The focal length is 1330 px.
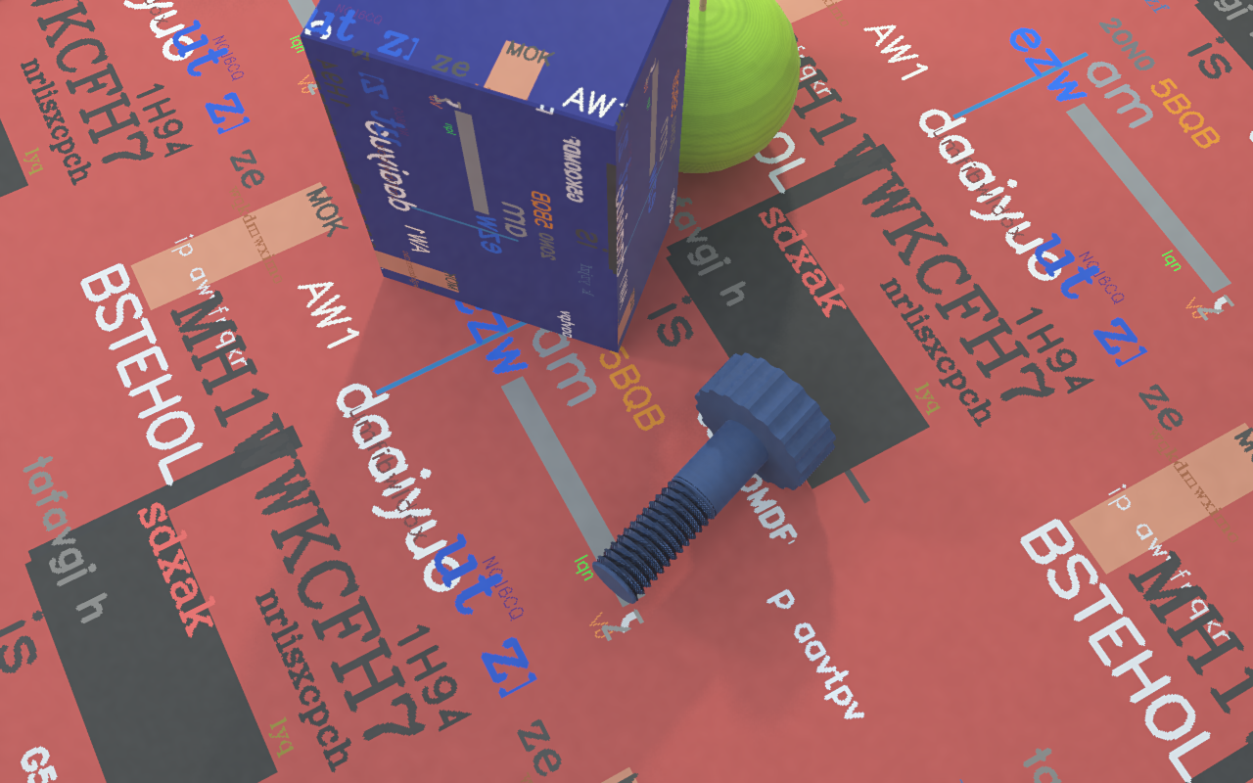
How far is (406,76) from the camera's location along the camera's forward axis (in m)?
0.377

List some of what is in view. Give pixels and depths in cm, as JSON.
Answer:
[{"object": "bolt", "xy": [742, 445], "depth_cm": 44.5}]

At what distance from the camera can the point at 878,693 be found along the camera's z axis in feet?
1.462

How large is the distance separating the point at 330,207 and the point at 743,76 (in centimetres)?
17.0

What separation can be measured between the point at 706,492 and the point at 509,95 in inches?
5.83

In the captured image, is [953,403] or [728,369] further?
[953,403]

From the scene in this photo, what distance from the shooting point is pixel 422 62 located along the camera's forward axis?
37.3 centimetres

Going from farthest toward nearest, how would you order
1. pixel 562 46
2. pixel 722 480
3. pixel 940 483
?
1. pixel 940 483
2. pixel 722 480
3. pixel 562 46

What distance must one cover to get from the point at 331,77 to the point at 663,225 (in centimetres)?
15.3

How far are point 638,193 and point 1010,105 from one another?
7.72 inches

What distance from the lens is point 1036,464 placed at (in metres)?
0.479

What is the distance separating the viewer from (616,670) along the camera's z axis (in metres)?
0.449

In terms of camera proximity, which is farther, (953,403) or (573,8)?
(953,403)

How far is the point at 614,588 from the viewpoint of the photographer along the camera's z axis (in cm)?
43.9

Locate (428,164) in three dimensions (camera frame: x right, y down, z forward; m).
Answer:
(-0.062, -0.071, 0.418)

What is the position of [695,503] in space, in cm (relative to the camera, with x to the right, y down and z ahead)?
(2.3, 3.7, 44.0)

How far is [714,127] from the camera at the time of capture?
0.477 m

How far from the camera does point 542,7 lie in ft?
1.248
